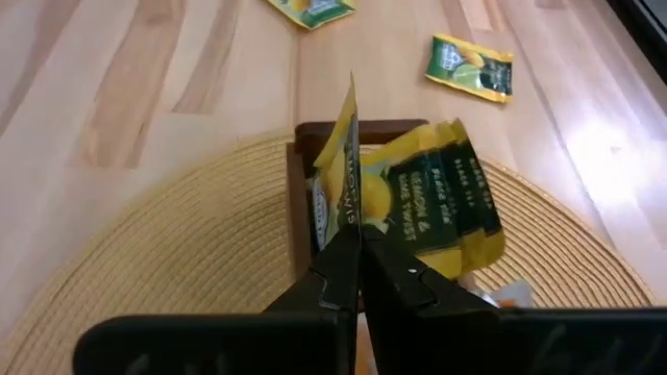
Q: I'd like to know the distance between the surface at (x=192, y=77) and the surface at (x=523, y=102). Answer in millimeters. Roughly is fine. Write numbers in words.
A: Two hundred seventy-three millimetres.
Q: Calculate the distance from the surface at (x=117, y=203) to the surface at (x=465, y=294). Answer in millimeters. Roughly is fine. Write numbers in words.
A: Two hundred eight millimetres.
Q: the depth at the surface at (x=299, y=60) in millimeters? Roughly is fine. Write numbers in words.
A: Two hundred eighty-two millimetres.
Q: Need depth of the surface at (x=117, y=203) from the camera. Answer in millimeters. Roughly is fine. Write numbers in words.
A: Two hundred three millimetres.
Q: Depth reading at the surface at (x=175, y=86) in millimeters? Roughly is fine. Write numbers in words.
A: Two hundred fifty-four millimetres.
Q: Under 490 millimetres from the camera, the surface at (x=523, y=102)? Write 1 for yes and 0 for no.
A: 1
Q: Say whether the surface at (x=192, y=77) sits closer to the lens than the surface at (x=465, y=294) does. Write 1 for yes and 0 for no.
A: 0
